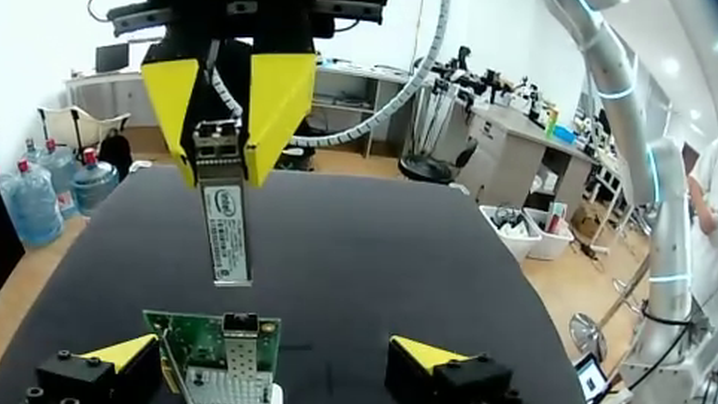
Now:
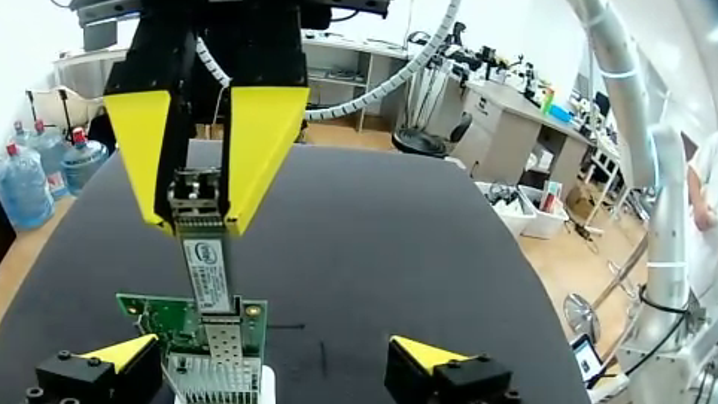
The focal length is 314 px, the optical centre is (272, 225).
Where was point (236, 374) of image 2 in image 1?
[249, 388]
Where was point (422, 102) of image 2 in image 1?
[428, 128]
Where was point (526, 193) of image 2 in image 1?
[532, 215]
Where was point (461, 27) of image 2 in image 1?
[465, 52]
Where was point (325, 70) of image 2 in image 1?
[333, 97]
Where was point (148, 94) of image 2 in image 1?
moved
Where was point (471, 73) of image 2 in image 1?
[476, 98]
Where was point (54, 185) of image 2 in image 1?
[64, 204]
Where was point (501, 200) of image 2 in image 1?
[506, 223]
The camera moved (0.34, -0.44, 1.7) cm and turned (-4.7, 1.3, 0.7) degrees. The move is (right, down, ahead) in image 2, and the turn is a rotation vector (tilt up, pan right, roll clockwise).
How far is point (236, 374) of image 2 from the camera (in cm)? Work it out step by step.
In image 1: (249, 388)
Lens distortion: too large to triangulate
Depth by eye ≈ 16.6 cm
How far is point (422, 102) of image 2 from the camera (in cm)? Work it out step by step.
In image 1: (428, 128)
Lens distortion: too large to triangulate
Depth by eye ≈ 211.7 cm
